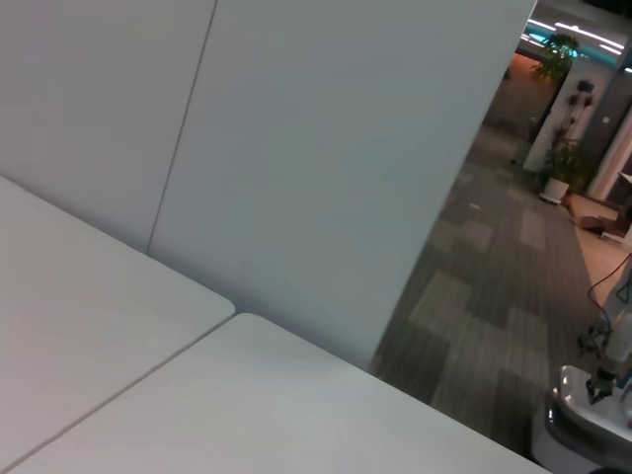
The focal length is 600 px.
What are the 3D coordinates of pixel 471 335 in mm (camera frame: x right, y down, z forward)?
(757, 446, 2820)

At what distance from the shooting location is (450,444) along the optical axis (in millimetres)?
732

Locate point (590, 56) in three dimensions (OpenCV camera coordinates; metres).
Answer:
(2.987, -1.954, 6.471)

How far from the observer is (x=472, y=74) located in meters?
0.723

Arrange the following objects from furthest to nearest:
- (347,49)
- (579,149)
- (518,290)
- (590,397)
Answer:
1. (579,149)
2. (518,290)
3. (590,397)
4. (347,49)

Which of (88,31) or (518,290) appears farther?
(518,290)

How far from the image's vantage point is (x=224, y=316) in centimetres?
83.2

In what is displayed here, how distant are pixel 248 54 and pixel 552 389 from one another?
1766 millimetres

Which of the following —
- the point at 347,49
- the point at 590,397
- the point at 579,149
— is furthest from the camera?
the point at 579,149

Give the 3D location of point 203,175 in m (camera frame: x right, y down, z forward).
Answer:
(-0.154, -0.095, 0.882)

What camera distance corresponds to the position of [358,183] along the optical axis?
0.806 meters

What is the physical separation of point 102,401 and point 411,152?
1.526ft

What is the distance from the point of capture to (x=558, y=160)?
6.877 m

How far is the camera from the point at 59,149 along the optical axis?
95.4 centimetres

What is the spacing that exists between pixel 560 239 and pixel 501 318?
2.444 meters

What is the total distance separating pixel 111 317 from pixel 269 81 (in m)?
0.367

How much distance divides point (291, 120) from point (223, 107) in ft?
0.337

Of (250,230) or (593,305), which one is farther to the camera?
(593,305)

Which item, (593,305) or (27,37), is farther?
(593,305)

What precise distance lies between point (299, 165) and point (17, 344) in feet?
1.339

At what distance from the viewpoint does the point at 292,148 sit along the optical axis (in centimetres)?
82.3

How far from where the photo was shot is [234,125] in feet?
2.765

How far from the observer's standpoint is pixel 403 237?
0.808 m
